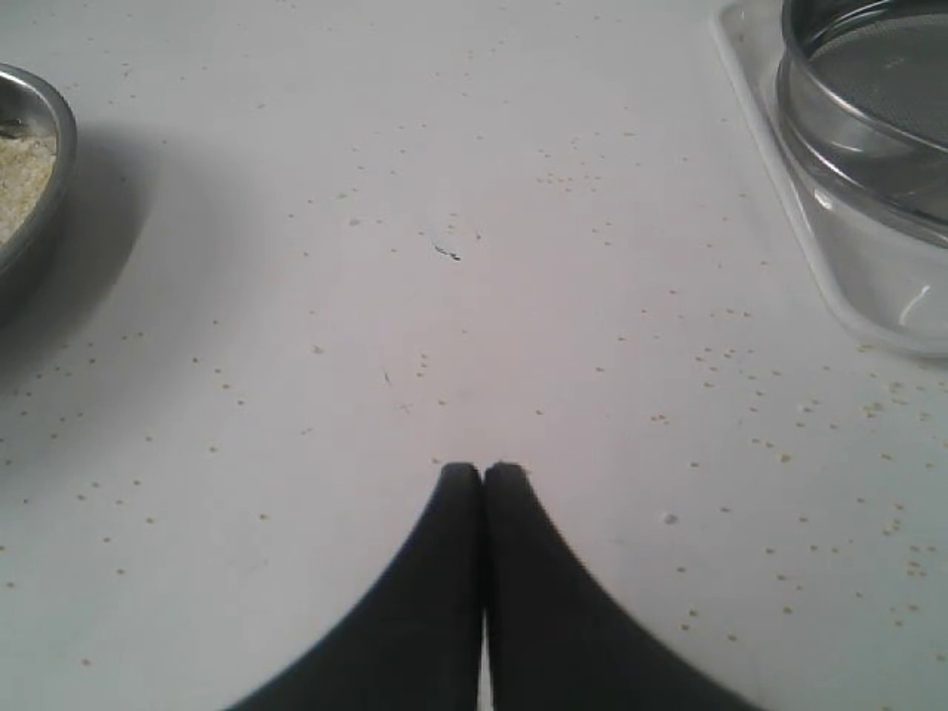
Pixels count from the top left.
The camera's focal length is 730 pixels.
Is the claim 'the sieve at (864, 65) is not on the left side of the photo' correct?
yes
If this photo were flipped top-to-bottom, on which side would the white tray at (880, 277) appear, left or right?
right
